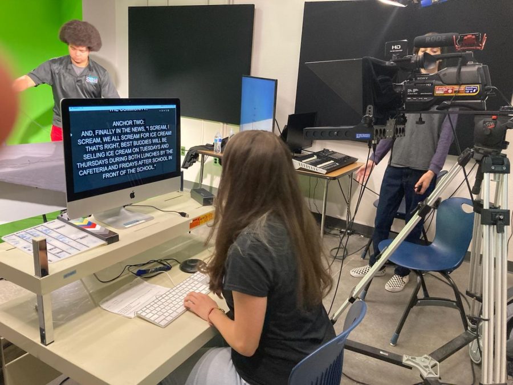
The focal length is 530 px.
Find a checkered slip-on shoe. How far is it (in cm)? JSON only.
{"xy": [365, 271], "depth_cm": 352.8}
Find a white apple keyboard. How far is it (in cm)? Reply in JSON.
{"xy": [173, 300], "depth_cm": 178.6}
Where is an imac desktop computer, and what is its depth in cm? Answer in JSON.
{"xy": [119, 155], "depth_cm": 192.1}
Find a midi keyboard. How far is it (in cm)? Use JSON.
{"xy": [323, 161], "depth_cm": 382.4}
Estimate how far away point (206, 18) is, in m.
4.76
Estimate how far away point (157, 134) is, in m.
2.04
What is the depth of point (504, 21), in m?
3.40
